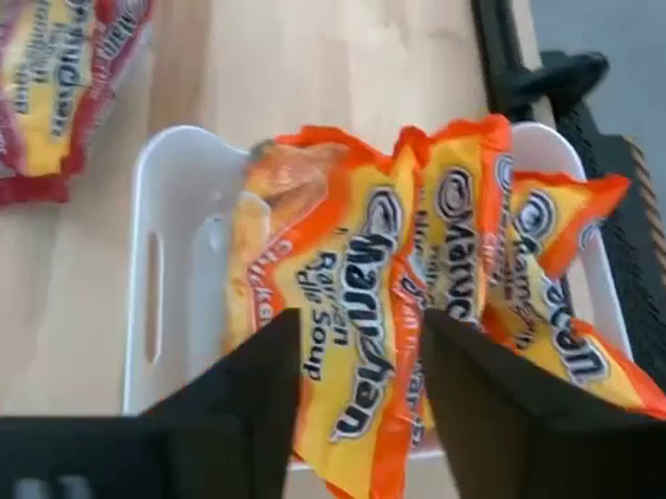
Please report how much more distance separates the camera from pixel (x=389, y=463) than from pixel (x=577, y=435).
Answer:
The gap is 0.096 m.
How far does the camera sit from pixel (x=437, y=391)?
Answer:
Estimated at 0.091 m.
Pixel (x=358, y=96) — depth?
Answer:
Depth: 0.304 m.
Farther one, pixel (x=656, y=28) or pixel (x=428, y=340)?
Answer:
It's pixel (x=656, y=28).
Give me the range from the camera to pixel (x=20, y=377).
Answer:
Roughly 0.225 m from the viewpoint.
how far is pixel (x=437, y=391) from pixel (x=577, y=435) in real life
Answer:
About 0.041 m apart.
